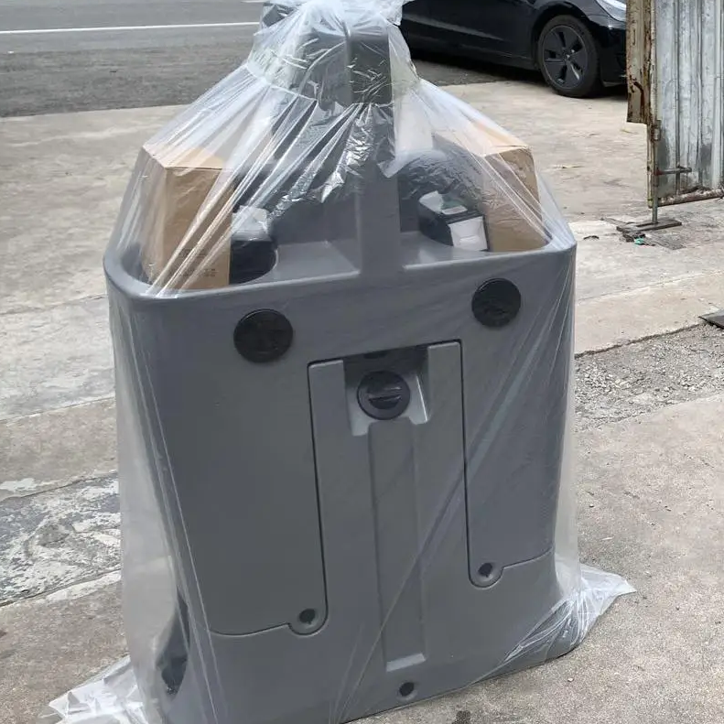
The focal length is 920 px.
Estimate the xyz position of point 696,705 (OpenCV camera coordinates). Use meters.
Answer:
(0.67, 0.69, 1.86)

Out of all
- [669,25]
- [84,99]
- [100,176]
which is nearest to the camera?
[669,25]

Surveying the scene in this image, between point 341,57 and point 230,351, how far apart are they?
0.52 metres

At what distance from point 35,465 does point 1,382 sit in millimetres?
651

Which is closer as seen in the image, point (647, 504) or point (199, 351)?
point (199, 351)

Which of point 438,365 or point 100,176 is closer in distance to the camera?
point 438,365

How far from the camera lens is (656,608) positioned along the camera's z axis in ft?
7.04

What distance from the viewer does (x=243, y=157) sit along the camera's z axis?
1536mm

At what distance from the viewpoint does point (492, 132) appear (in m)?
1.70

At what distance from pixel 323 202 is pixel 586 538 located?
130 centimetres

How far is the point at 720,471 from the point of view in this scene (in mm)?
2656

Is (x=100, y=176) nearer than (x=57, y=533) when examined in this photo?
No

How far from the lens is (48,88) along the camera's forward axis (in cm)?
859

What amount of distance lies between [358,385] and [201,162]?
18.3 inches

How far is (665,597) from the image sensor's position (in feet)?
7.16

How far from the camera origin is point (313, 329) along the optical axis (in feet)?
5.00

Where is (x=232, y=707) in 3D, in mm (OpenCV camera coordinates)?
(-247, 660, 1759)

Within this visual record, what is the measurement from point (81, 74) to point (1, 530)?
765 centimetres

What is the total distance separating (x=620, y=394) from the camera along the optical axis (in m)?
3.15

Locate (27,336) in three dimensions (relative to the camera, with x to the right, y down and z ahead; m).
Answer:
(-1.35, -0.10, 3.70)

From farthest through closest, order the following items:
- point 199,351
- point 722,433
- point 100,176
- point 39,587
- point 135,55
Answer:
point 135,55 > point 100,176 > point 722,433 > point 39,587 > point 199,351

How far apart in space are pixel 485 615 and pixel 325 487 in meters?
0.50

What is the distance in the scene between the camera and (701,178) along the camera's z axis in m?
4.82
